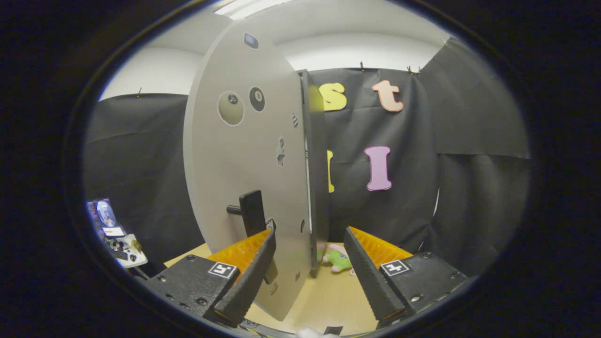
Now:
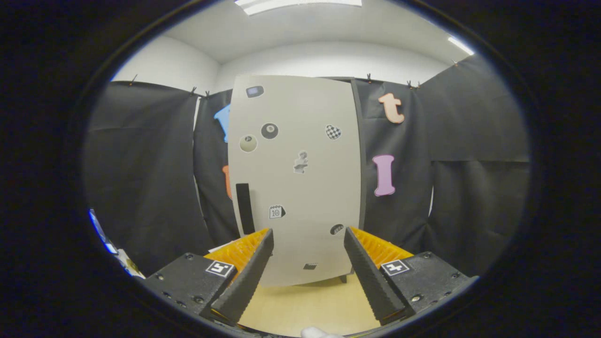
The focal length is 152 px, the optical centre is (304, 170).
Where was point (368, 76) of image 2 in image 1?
[361, 64]
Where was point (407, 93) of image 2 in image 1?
[407, 79]
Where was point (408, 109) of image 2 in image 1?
[408, 96]
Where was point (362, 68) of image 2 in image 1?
[356, 57]
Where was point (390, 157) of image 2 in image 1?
[386, 149]
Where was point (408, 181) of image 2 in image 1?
[409, 175]
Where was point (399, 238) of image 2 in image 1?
[399, 238]
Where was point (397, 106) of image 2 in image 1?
[394, 93]
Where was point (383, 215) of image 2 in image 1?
[380, 213]
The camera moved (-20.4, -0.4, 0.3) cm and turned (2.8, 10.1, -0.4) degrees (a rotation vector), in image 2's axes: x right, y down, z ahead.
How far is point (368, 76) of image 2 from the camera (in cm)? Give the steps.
Match in image 1: (361, 64)
Lens distortion: too large to triangulate
Estimated depth ~ 82.3 cm
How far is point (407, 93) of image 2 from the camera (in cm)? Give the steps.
Match in image 1: (407, 79)
Lens distortion: too large to triangulate
Estimated depth ~ 76.2 cm
